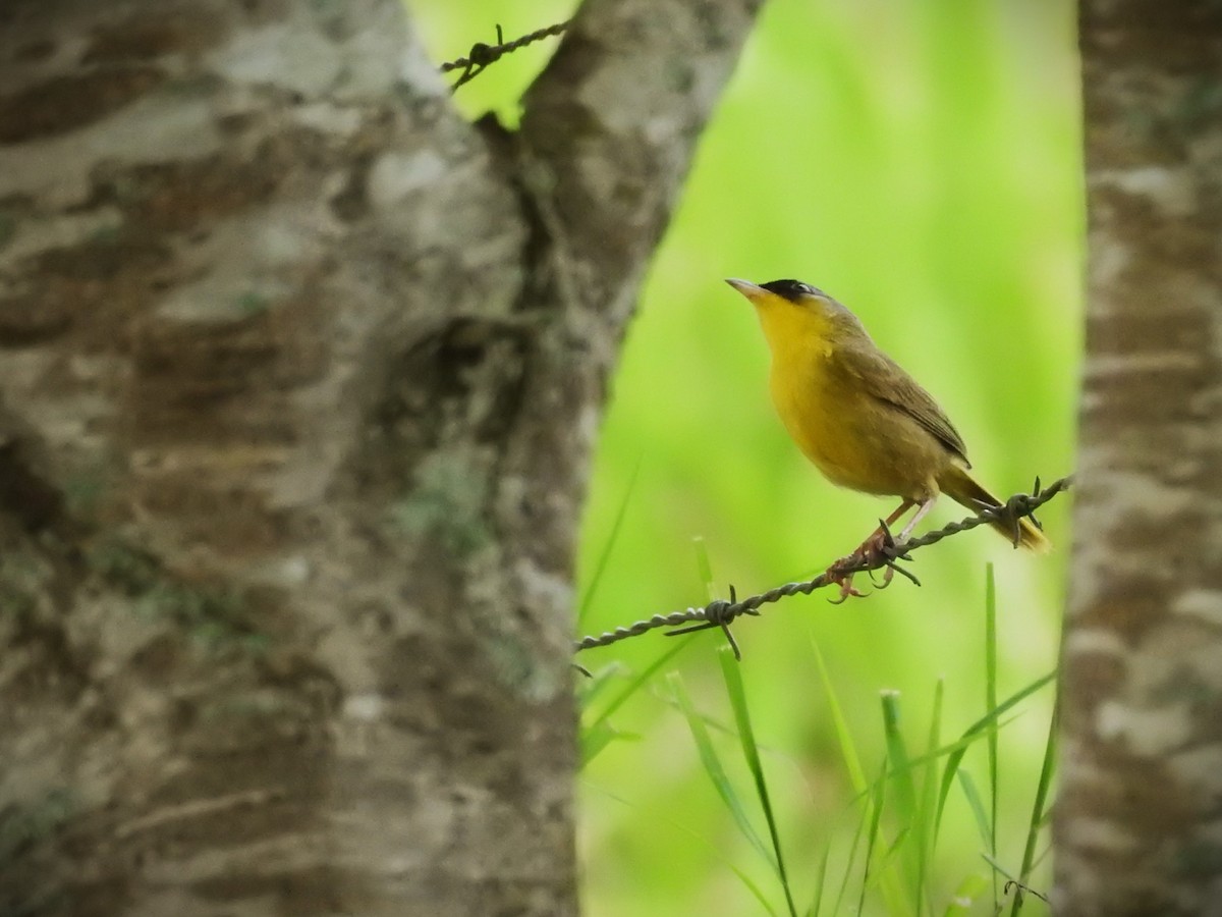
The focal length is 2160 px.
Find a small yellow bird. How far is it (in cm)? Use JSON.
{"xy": [863, 414], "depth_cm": 74.6}
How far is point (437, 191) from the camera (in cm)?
48.7
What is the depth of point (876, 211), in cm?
89.5
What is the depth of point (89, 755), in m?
0.473
